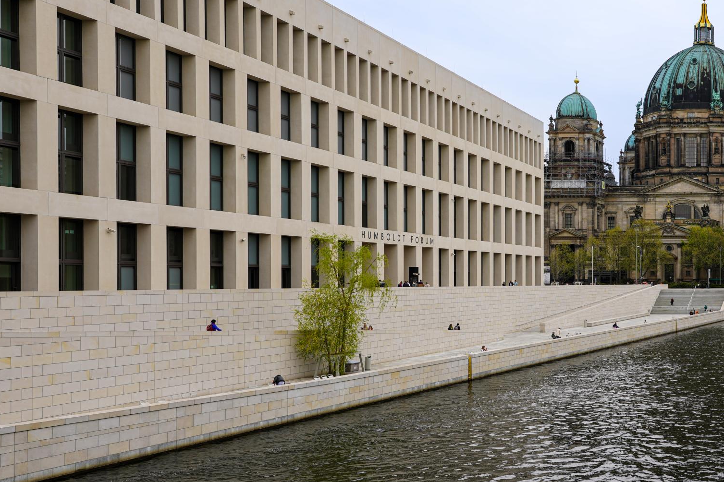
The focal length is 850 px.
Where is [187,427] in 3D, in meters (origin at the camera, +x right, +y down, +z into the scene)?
(-5.31, 5.70, 25.74)

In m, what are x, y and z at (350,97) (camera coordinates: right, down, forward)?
(-0.66, -8.63, 50.80)

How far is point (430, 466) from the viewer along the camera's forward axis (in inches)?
958

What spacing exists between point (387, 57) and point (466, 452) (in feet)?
112

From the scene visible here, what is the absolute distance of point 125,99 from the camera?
35.4m

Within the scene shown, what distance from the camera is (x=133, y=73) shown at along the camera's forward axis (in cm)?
3689

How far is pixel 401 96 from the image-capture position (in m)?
57.0

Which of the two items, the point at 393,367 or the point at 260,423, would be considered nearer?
the point at 260,423

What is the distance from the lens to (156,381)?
2784 centimetres

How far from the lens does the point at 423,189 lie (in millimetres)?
60001

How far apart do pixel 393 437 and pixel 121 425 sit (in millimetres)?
8990

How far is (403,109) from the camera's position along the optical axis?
57405 millimetres

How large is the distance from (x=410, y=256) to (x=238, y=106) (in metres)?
20.4

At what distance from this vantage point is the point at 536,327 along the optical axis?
66.1 metres

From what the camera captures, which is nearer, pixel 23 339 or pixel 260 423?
pixel 23 339

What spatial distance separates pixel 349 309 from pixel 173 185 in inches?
405

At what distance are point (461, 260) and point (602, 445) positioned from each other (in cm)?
3812

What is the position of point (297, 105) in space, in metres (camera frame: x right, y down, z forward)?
(-3.52, -7.40, 46.20)

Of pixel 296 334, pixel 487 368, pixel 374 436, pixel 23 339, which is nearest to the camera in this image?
pixel 23 339

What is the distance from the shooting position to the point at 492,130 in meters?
70.9

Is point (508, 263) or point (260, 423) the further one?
point (508, 263)

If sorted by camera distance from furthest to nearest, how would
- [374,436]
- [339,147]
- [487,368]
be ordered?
1. [339,147]
2. [487,368]
3. [374,436]

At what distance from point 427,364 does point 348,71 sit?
21850 millimetres
